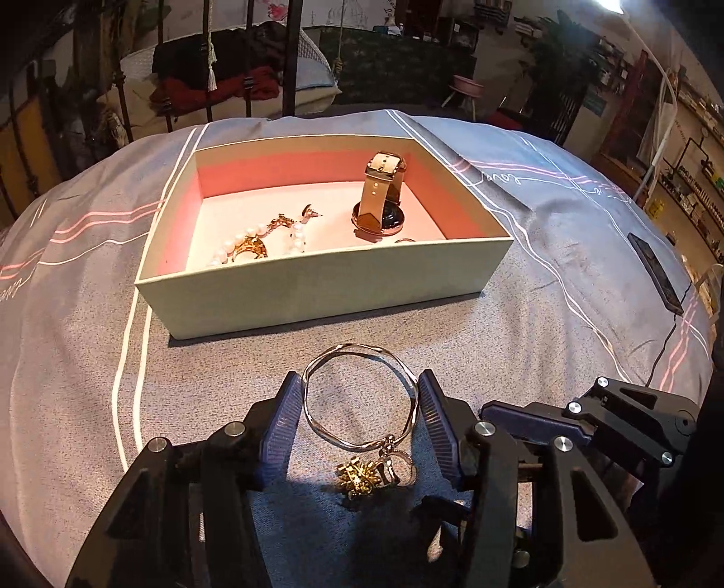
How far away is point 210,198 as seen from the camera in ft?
0.676

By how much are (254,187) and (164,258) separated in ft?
0.405

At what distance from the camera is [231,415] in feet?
0.355

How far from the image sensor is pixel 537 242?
0.726 feet

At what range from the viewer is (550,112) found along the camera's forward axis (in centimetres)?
165.1

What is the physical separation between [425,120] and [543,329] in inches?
15.41

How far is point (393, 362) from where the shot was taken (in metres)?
0.137

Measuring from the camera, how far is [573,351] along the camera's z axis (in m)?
0.143

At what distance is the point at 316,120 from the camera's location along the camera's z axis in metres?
0.338

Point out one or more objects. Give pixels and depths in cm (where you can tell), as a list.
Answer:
- dark phone (654, 272)
- watch (379, 204): 17.2 cm
- gold flower charm (357, 481): 9.6 cm
- open pale green box (325, 285): 12.7 cm
- silver bangle (359, 400)
- black iron bed rail (290, 59)

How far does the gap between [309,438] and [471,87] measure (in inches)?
119.65

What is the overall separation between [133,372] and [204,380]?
0.144ft

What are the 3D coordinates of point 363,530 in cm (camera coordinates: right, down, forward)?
(0.1, 9.1, 8.5)

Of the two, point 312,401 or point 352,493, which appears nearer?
point 352,493

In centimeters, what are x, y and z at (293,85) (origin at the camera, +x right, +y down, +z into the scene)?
(-18.9, -61.4, 58.1)

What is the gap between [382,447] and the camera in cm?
11.0

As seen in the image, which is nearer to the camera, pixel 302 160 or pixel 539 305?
pixel 539 305
